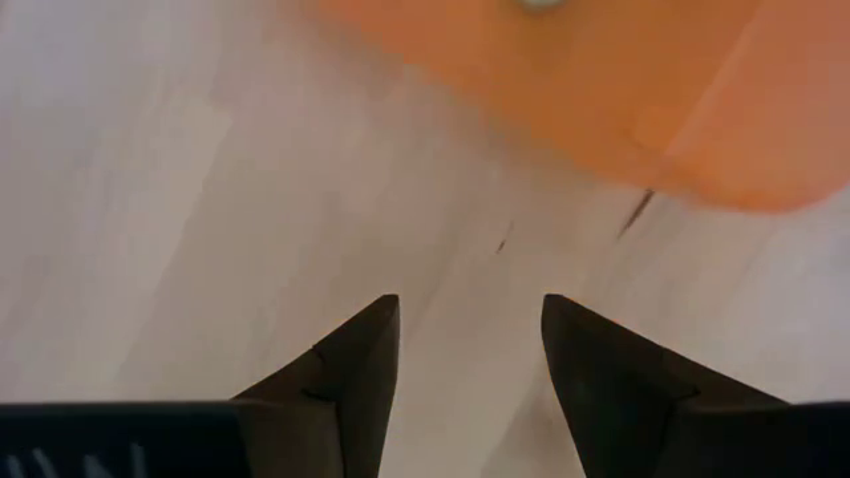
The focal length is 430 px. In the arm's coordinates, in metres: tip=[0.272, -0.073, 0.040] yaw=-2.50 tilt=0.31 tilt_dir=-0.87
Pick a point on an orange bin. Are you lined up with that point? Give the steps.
Orange bin: at (683, 92)
Going straight down, the gripper lands at: (459, 289)
Offset right in the picture ≈ 0.078 m
Offset up in the picture ≈ 0.071 m
Picture right, in the arm's axes = (cos(yaw), sin(yaw)) = (cos(-2.50), sin(-2.50)) = (-0.801, -0.598)
Picture up, in the arm's axes = (-sin(yaw), cos(yaw)) = (0.598, -0.801)
Move = offset right × picture right + offset up × picture up = 0.078 × (-0.801, -0.598) + 0.071 × (0.598, -0.801) = (-0.020, -0.104) m
Target = tip + move = (0.272, -0.073) + (-0.020, -0.104) = (0.252, -0.177) m
Distance to move = √((-0.020)² + (-0.104)²) = 0.106 m
Lined up (within 0.02 m)? 0.106 ≥ 0.02, so no
